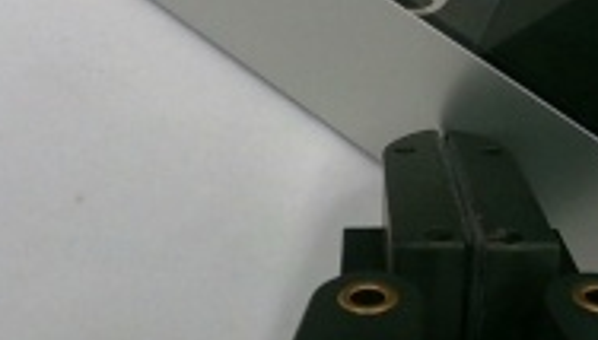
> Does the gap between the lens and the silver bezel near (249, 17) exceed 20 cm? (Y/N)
N
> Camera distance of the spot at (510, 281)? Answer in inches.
about 2.8 in
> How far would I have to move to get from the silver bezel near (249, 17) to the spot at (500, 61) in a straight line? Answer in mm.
about 41 mm
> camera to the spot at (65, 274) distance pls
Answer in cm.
about 10.8 cm
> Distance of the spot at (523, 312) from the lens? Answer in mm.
about 74 mm
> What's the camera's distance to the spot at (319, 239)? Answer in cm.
about 11.0 cm
